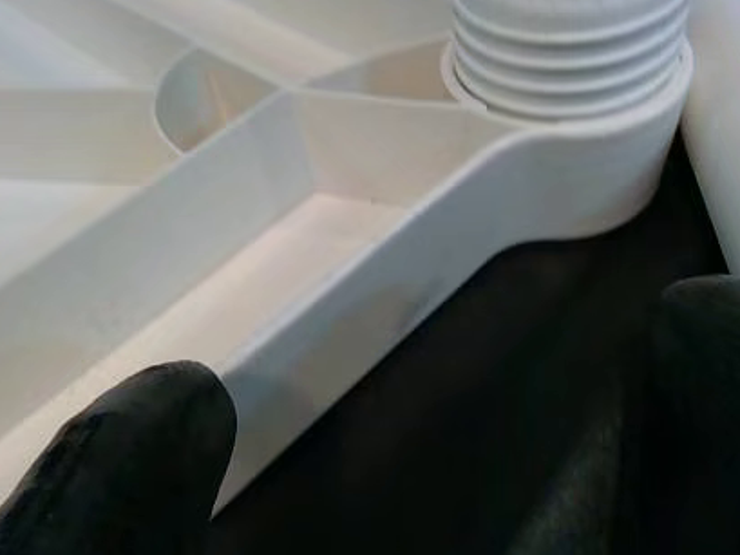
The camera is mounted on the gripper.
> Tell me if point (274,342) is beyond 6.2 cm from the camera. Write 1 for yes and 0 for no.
1
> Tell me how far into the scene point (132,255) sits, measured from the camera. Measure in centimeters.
about 14.6 cm
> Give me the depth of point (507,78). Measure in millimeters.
about 133 mm
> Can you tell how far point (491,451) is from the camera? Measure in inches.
about 4.9 in
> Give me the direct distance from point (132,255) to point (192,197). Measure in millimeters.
about 18 mm
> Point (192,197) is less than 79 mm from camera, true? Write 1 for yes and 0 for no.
0
